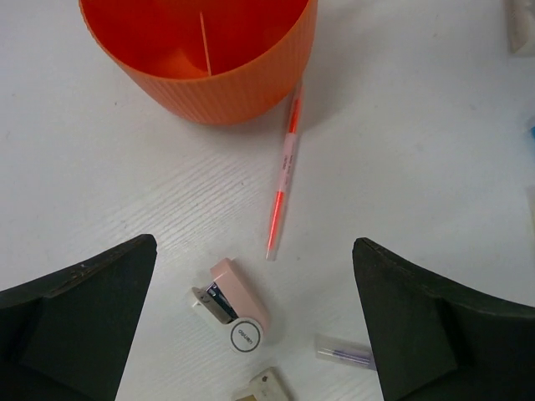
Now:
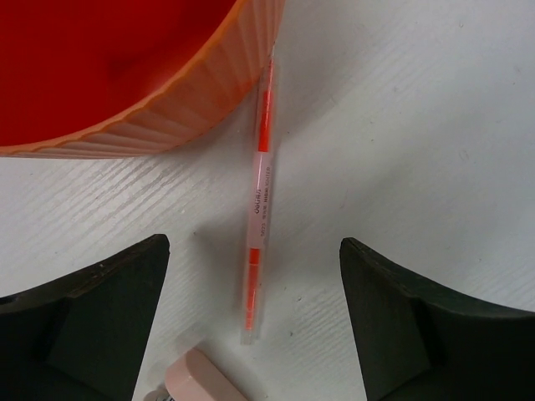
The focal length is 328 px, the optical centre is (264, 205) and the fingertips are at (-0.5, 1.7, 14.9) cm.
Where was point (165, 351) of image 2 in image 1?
[207, 261]
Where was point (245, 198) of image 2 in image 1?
[275, 165]
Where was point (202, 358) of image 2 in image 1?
[235, 267]
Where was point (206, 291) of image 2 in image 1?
[243, 222]
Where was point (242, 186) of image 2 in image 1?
[274, 159]
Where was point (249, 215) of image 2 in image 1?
[278, 172]
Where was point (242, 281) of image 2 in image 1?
[268, 216]
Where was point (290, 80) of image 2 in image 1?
[311, 94]
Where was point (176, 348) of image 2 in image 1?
[216, 259]
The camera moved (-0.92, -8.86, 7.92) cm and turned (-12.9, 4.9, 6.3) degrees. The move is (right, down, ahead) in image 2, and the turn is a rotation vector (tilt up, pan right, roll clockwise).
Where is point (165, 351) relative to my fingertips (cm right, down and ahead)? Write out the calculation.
Same point in image 1: (207, 261)
Lens distortion: small
Corrected for the turn = (207, 261) rotated by (12.9, -4.9, -6.3) degrees = (181, 195)
Disparity in y = 195 - 351 = -156 px
Pixels from centre = 195 - 205 = -10 px
Depth = (focal length * move down - pixels from centre * move ahead) / disparity = (328 * (-8.86) - (-10) * 7.92) / (-156) = (-2906.08 - (-79.2)) / (-156) = -2826.88 / (-156) = 18.1 cm
Right of the camera = (x - centre x) * depth / focal length = (165 - 264) * 18.1 / 328 = -5.5 cm
Down from the camera = (y - centre y) * depth / focal length = (351 - 205) * 18.1 / 328 = 8.1 cm
From the fingertips = (right, down, depth) - fingertips = (-5.5, 8.1, 18.1) - (-0.5, 1.7, 14.9) = (-5.0, 6.4, 3.2) cm
If I closed now, would that point be between the fingertips? no
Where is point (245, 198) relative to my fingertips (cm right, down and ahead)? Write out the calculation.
Same point in image 1: (275, 165)
Lens distortion: small
Corrected for the turn = (275, 165) rotated by (12.9, -4.9, -6.3) degrees = (238, 87)
Disparity in y = 87 - 198 = -111 px
Pixels from centre = 87 - 205 = -118 px
Depth = (focal length * move down - pixels from centre * move ahead) / disparity = (328 * (-8.86) - (-118) * 7.92) / (-111) = (-2906.08 - (-934.56)) / (-111) = -1971.52 / (-111) = 17.8 cm
Right of the camera = (x - centre x) * depth / focal length = (245 - 264) * 17.8 / 328 = -1.0 cm
Down from the camera = (y - centre y) * depth / focal length = (198 - 205) * 17.8 / 328 = -0.4 cm
From the fingertips = (right, down, depth) - fingertips = (-1.0, -0.4, 17.8) - (-0.5, 1.7, 14.9) = (-0.5, -2.1, 2.9) cm
If I closed now, would that point be between the fingertips? no
